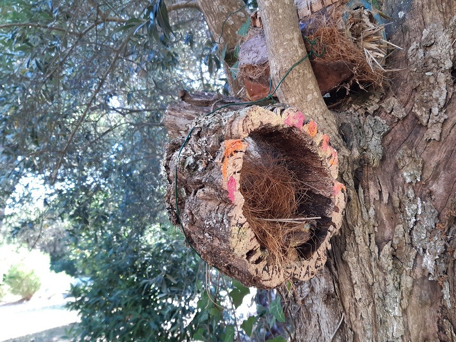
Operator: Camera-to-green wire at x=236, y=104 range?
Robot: 0.707 m
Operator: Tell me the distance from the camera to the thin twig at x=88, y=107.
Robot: 1.329 m
